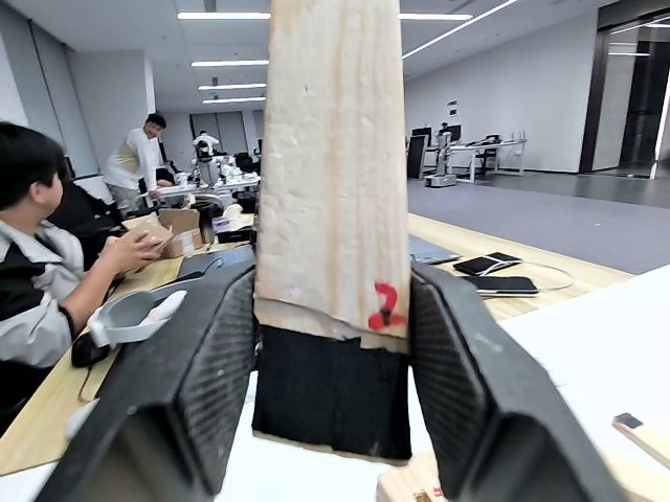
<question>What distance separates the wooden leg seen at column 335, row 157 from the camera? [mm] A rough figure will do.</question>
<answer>about 84 mm</answer>
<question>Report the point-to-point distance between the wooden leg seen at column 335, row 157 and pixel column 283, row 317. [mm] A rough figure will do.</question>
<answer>about 44 mm</answer>
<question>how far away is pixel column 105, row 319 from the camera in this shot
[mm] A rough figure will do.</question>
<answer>about 541 mm</answer>
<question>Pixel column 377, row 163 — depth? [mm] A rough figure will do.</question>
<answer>about 83 mm</answer>
